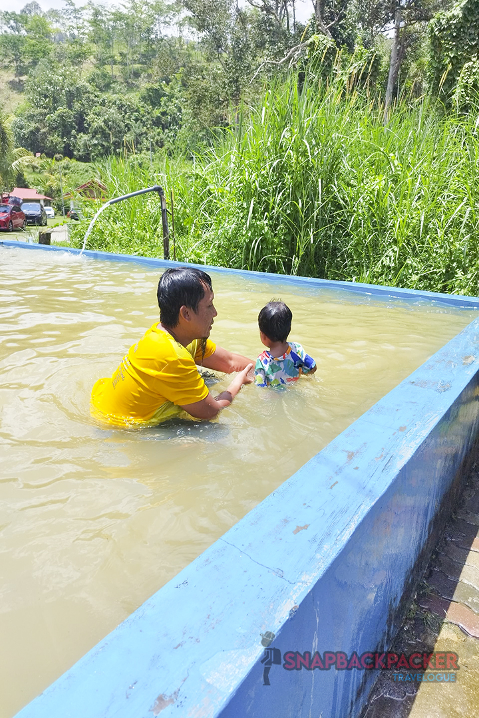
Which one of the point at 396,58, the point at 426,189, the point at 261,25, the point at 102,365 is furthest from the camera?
the point at 261,25

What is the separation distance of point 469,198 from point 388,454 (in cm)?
426

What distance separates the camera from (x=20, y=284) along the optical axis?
5848 millimetres

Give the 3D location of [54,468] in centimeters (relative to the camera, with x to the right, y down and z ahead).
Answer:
(-78, 47, 221)

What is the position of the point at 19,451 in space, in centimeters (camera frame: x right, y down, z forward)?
(-100, 42, 236)

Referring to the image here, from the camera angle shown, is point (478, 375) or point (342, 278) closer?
point (478, 375)

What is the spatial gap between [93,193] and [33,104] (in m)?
73.6

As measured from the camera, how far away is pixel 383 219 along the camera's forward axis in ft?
18.3

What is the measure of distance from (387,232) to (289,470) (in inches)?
161

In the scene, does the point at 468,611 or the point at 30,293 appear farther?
the point at 30,293

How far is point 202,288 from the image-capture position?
2365mm

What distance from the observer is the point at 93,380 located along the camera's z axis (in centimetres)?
322

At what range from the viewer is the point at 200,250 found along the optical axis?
705 centimetres

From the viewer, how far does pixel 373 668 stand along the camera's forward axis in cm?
146

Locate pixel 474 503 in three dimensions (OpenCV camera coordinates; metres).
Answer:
(1.08, 0.66, 2.38)

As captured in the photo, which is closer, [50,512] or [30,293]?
[50,512]

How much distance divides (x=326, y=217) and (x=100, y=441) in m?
4.26

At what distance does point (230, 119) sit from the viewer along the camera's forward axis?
22.2ft

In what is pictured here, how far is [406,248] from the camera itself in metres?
5.41

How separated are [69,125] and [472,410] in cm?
7437

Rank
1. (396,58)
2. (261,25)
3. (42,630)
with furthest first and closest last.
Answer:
(261,25) > (396,58) > (42,630)

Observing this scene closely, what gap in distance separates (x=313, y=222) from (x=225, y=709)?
5.50 m

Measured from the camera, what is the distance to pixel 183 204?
8.06 meters
